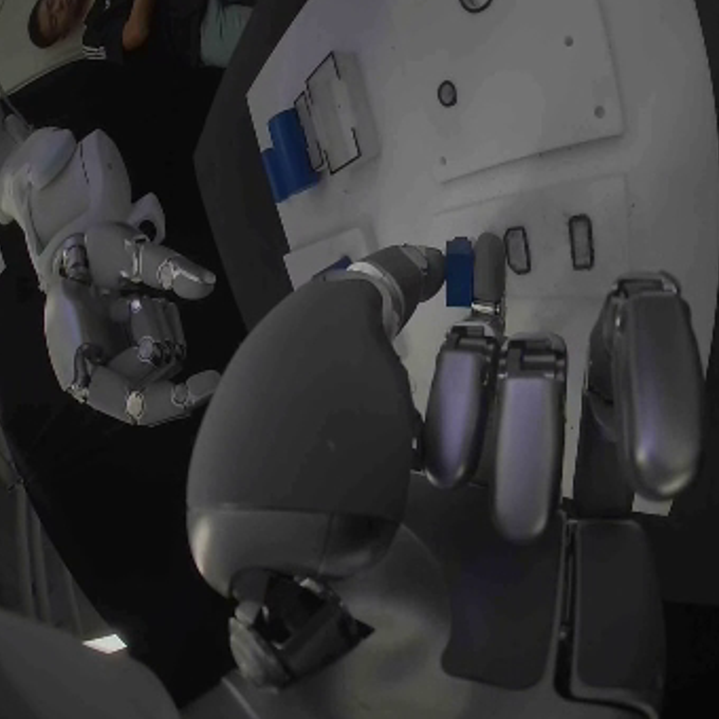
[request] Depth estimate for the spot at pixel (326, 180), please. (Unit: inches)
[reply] The spot at pixel (326, 180) is at a depth of 9.6 inches.
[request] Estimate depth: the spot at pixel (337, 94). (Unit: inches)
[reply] From where the picture was taken, the spot at pixel (337, 94) is about 6.7 inches away.
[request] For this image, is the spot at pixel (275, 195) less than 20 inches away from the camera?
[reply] yes
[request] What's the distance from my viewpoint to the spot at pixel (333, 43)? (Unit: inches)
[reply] Looking through the camera, the spot at pixel (333, 43) is about 6.8 inches away.
